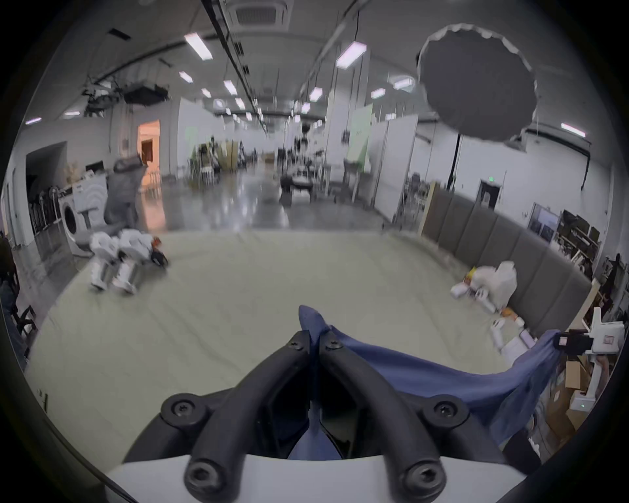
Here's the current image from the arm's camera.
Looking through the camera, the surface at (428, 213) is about one hundred eight centimetres away.
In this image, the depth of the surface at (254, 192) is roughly three hundred eighty-four centimetres.
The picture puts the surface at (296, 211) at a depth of two hundred ninety centimetres.
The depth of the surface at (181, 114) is three hundred eighty-five centimetres.
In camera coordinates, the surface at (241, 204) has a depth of two hundred ninety-eight centimetres.
